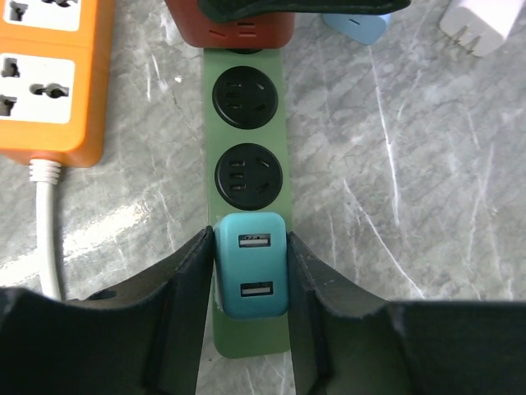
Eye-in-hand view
With the origin at the teal USB plug at (251, 267) and x increasing to the left in the image, is the white charger at (480, 25)'s x coordinate positive or negative?
A. positive B. negative
B.
Which is horizontally closer to the image's left edge, the teal USB plug at (251, 267) or the white charger at (480, 25)?
A. the white charger B. the teal USB plug
B.
If a depth map placed the teal USB plug at (251, 267) at the distance where the white charger at (480, 25) really is, would the mapped distance for the teal USB plug at (251, 267) be too low or too high?
A. too low B. too high
B.
